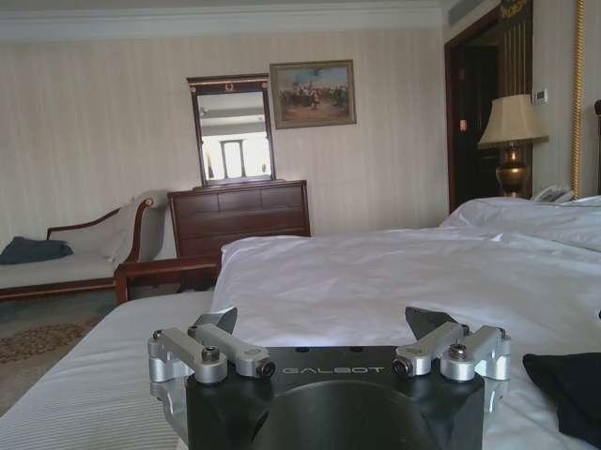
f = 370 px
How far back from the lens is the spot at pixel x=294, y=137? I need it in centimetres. 359.0cm.
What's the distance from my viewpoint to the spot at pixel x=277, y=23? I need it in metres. 3.437m.
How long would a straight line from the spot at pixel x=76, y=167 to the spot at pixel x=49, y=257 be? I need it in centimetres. 84.6cm.
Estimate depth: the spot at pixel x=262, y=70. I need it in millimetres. 3475mm.
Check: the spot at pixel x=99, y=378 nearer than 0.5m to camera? No.
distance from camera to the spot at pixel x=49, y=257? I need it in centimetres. 304.9cm.
